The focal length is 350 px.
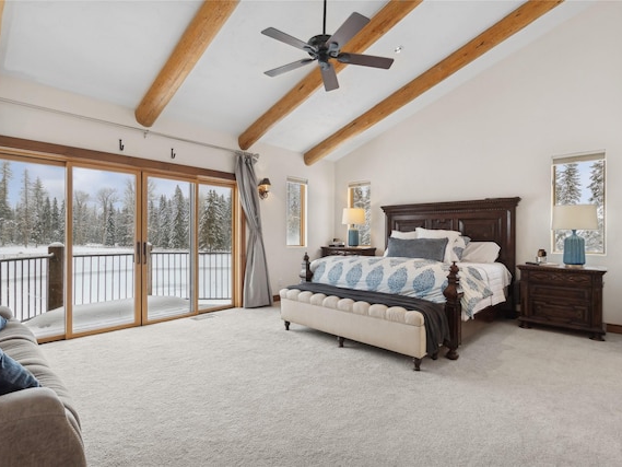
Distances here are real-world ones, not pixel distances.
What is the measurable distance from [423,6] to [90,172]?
4326 millimetres

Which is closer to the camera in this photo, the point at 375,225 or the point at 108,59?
the point at 108,59

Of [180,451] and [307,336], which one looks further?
[307,336]

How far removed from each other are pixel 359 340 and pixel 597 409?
1821 mm

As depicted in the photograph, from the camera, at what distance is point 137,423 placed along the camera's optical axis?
2.16m

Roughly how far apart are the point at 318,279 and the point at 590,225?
10.4ft

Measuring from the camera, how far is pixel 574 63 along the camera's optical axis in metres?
4.66

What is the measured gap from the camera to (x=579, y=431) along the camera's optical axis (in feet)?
7.01

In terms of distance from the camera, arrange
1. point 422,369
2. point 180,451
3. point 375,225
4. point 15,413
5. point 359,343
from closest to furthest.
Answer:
1. point 15,413
2. point 180,451
3. point 422,369
4. point 359,343
5. point 375,225

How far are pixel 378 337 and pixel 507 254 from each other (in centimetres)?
291

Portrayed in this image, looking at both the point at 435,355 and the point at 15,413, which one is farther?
the point at 435,355

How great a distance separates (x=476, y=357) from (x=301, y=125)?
4.16 m

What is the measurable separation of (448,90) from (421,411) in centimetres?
511

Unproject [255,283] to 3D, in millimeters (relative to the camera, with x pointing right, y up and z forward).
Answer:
(-901, -809, 5557)

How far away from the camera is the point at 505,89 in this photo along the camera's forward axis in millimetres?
5220

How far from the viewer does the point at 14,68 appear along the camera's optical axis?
3378 mm

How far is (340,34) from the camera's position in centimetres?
275

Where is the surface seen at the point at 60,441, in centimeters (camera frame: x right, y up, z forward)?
(-89, -74, 121)

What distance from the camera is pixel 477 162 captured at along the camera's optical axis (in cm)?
550

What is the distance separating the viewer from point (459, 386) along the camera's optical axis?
275 centimetres

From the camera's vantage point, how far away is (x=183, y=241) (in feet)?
16.5

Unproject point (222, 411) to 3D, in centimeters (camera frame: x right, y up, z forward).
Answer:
(-60, -120, 232)

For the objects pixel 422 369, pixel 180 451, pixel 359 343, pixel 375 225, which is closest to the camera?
pixel 180 451
